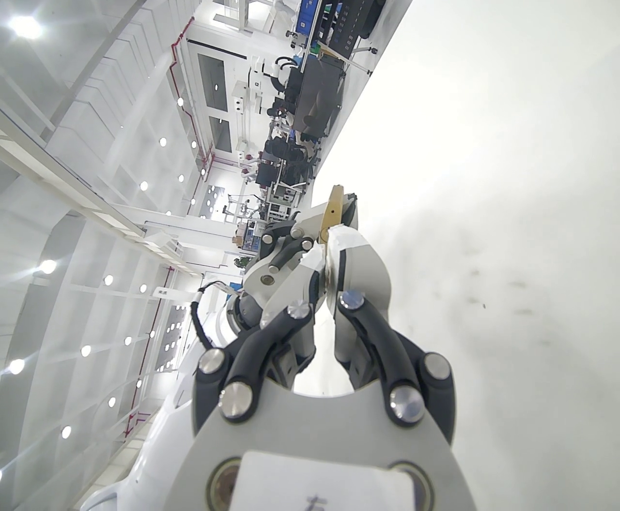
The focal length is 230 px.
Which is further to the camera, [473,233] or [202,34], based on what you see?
[202,34]

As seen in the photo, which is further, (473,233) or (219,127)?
(219,127)

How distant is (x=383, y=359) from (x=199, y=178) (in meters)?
6.822

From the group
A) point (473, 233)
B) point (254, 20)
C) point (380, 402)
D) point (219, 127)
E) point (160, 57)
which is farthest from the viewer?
point (219, 127)

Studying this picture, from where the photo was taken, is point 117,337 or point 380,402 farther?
point 117,337

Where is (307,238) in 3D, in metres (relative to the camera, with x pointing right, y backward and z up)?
(-0.005, -0.175, 0.003)

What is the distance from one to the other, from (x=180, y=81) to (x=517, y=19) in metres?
6.343

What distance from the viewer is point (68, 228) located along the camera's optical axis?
2.993 metres

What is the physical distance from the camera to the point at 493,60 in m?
0.150

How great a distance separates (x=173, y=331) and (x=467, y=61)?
674.7 centimetres

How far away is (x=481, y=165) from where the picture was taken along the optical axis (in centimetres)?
14.9

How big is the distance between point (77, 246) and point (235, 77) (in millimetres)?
4473

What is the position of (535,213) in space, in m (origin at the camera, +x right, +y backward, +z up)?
(0.110, -0.113, 0.015)

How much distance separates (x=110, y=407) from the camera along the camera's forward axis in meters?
4.202

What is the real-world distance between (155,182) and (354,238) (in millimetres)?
5930

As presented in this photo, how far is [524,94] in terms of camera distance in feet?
0.413

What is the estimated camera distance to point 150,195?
471.3 centimetres

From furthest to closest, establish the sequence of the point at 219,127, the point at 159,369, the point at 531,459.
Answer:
the point at 219,127, the point at 159,369, the point at 531,459

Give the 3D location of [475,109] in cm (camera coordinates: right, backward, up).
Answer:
(11.3, -16.1, 9.4)

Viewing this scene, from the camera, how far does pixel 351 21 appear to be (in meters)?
1.988

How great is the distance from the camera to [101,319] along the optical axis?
3.892 metres

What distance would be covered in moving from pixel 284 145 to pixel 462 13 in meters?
4.462

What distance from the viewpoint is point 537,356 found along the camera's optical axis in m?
0.101
